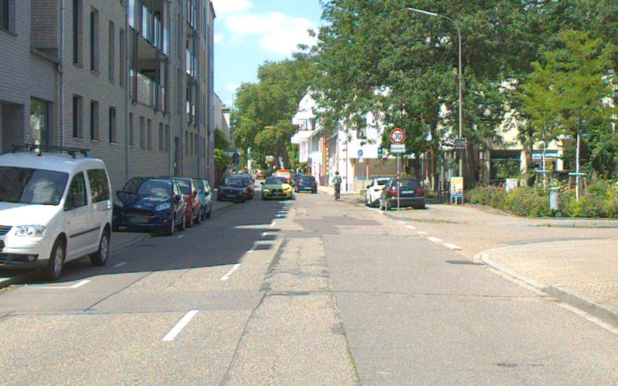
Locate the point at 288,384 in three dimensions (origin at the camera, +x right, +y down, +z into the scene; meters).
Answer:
(-0.15, 1.34, 7.92)

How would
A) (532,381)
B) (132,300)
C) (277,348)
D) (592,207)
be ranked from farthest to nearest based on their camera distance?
1. (592,207)
2. (132,300)
3. (277,348)
4. (532,381)

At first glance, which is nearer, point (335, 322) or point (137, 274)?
point (335, 322)

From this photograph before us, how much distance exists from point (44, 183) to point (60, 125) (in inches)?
431

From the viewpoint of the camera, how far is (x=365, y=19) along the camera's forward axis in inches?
2121

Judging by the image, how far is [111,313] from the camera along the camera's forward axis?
12670 millimetres

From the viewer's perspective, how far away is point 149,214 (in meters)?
28.7

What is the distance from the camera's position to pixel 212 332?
35.5ft

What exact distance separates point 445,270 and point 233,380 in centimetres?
1032

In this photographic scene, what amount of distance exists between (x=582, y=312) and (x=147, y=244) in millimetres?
15507

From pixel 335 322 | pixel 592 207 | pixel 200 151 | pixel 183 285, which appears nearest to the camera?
pixel 335 322

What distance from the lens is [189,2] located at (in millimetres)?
68967

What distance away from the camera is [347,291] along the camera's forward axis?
47.6 ft

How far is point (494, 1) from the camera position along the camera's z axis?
54.4 m

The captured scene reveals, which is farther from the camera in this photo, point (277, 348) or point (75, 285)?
point (75, 285)

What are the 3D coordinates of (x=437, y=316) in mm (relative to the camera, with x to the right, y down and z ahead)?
(1430, 1312, 11949)

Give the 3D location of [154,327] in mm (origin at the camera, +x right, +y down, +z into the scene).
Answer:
(-1586, 1324, 11239)

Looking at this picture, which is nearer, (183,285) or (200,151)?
(183,285)

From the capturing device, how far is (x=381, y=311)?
12.3 m

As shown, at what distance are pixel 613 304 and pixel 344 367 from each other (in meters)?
4.90

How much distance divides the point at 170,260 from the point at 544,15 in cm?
3619

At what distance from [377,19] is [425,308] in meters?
44.2

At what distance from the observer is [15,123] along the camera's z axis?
26850mm
